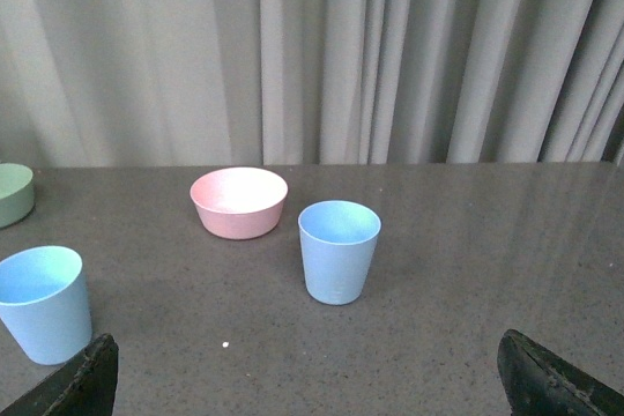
> How far do I need to slide sideways to line up with the blue cup located at [339, 230]? Use meters.
Right: 0.063 m
> Determine the axial distance between the fingertips and the blue cup located at [339, 230]. Use meters.
0.340 m
